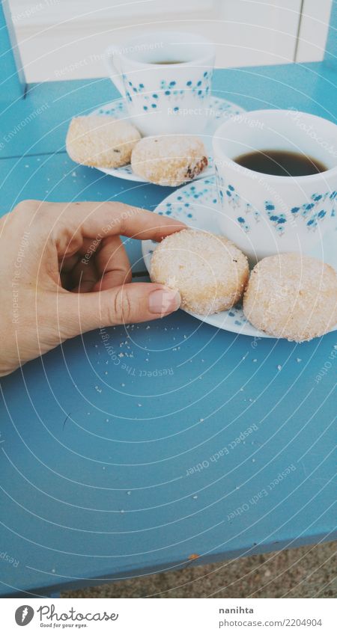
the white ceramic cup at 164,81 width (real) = 8 cm
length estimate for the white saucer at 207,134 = 13 cm
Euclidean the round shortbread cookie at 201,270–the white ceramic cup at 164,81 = 17 cm
